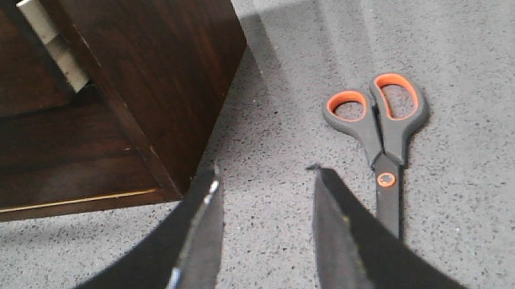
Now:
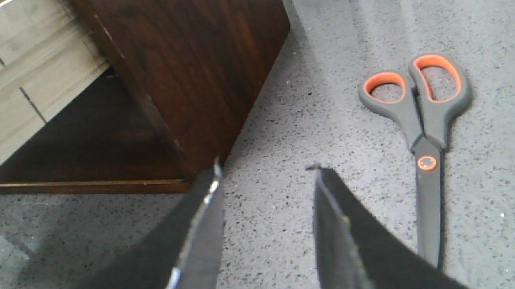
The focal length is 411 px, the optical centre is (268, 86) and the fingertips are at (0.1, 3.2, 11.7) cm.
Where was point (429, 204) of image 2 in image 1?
[388, 220]
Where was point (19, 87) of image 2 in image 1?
out of view
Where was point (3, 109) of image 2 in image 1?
out of view
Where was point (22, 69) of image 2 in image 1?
out of view
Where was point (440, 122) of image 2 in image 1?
[399, 139]
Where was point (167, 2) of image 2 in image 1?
[137, 16]
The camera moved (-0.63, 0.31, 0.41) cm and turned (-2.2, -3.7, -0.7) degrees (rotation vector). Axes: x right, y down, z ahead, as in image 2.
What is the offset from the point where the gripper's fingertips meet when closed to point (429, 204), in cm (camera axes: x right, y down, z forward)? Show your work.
In image 1: (388, 220)
Lens distortion: small, but the parallax is too slight for a reliable depth
Depth: about 23.2 cm
Right of the camera = (x - centre x) * depth / focal length = (429 - 268) * 23.2 / 411 = 9.1 cm
Down from the camera = (y - centre y) * depth / focal length = (204 - 86) * 23.2 / 411 = 6.7 cm
From the fingertips = (right, down, depth) - fingertips = (9.1, 6.7, 23.2) - (0.1, 3.2, 11.7) = (9.0, 3.5, 11.5) cm
Between the fingers? no
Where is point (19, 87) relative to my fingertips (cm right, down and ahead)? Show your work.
In image 1: out of view, so can't triangulate
Depth: about 20.9 cm
Right of the camera: about -12.5 cm
Down from the camera: about 0.1 cm
From the fingertips = (right, down, depth) - fingertips = (-12.5, 0.1, 20.9) - (0.1, 3.2, 11.7) = (-12.6, -3.1, 9.2) cm
Between the fingers? no
